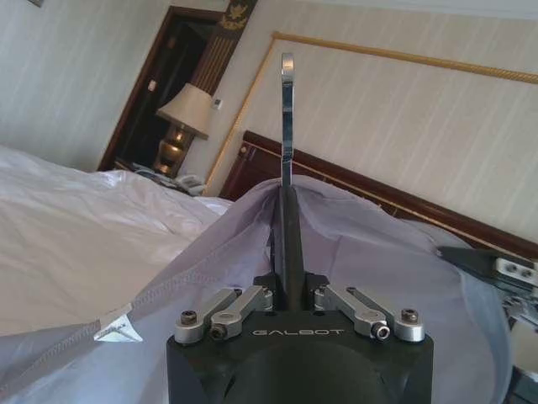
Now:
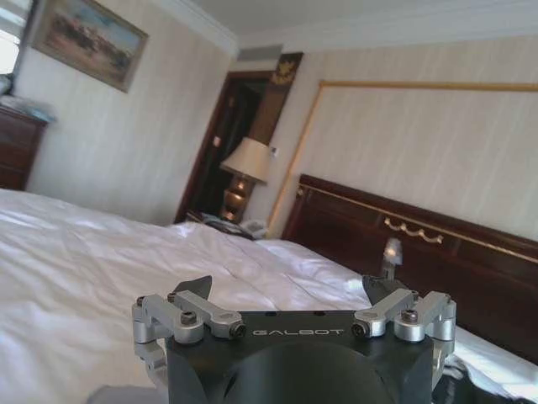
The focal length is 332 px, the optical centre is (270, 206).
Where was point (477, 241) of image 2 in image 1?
[412, 212]
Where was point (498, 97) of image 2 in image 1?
[446, 74]
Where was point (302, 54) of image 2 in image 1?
[256, 0]
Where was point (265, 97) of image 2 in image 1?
[211, 41]
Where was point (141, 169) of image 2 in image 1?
[59, 106]
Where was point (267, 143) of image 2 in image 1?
[211, 93]
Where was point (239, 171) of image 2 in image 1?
[178, 120]
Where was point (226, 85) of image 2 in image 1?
[167, 21]
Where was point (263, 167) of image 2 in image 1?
[205, 118]
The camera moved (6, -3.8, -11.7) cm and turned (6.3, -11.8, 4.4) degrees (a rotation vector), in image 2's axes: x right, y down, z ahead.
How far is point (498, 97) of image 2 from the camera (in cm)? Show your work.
In image 1: (446, 74)
Lens distortion: small
Corrected for the turn = (446, 74) rotated by (-6.3, 11.8, -4.4) degrees = (524, 83)
Parallax in x = 524 - 498 = 26 px
Pixels from centre = 524 - 270 = 254 px
Depth = (focal length · move right - pixels from centre · move ahead) / parallax = (332 · 6 - 254 · (-11.7)) / 26 = (1992 - (-2971.8)) / 26 = 4963.8 / 26 = 190.9 cm
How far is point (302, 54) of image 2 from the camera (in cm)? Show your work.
In image 1: (256, 0)
Lens distortion: small
Corrected for the turn = (256, 0) rotated by (-6.3, 11.8, -4.4) degrees = (310, 45)
Parallax in y = 45 - 54 = -9 px, too small to triangulate
Depth ≈ 306.6 cm
